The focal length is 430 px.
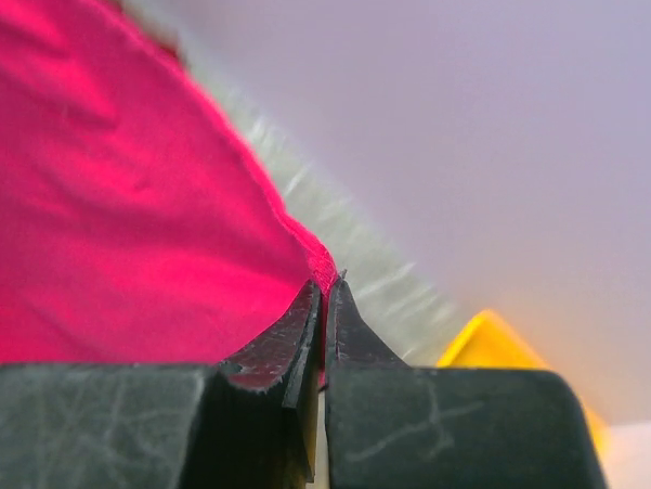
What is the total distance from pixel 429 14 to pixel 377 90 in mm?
123

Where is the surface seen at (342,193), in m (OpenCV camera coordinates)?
(0.030, -0.087, 0.725)

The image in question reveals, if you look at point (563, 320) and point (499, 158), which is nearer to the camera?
point (499, 158)

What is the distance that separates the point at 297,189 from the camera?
73.3 centimetres

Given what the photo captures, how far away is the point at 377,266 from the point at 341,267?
63mm

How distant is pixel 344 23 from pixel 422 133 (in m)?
0.169

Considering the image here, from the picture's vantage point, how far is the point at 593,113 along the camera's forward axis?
38.5 centimetres

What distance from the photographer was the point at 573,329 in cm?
54.6

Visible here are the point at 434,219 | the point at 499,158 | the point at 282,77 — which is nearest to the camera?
the point at 499,158

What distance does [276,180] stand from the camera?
72.9cm

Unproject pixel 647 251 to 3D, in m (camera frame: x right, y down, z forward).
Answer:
(0.330, 0.007, 0.421)

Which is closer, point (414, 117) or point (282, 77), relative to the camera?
point (414, 117)

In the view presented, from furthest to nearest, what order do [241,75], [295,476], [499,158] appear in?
[241,75] > [499,158] > [295,476]

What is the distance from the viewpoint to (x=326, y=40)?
562mm

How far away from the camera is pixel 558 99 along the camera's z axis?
0.400 metres

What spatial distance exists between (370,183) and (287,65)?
0.219m

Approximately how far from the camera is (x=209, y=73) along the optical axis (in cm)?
79.5

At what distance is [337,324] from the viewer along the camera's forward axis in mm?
102

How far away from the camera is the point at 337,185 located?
0.723 m

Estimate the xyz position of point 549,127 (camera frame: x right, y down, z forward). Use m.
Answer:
(0.229, -0.119, 0.422)

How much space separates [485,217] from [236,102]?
0.496 m

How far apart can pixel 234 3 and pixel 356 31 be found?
241mm
